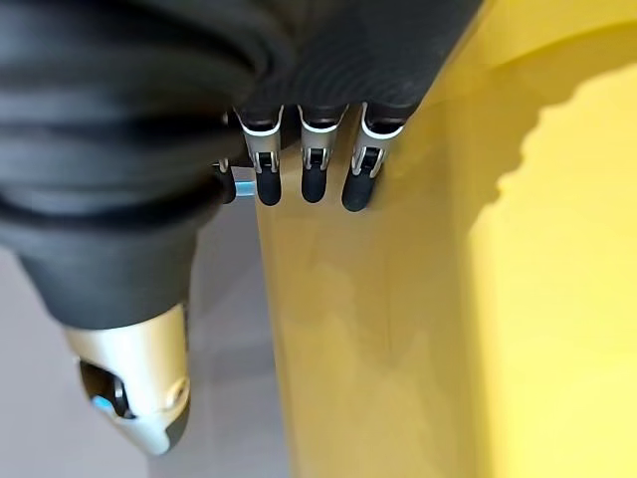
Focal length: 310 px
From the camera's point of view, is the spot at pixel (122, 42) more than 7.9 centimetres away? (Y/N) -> N
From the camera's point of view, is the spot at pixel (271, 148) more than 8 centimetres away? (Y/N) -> Y
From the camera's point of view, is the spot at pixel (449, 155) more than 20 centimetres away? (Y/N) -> N
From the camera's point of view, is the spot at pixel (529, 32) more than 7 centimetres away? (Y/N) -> Y
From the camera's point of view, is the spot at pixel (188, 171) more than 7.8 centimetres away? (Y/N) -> N
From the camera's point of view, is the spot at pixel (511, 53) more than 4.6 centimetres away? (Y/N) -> Y
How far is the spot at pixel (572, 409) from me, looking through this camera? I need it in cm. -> about 10.1 centimetres
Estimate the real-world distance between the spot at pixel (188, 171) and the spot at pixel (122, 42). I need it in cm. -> about 2.0 centimetres
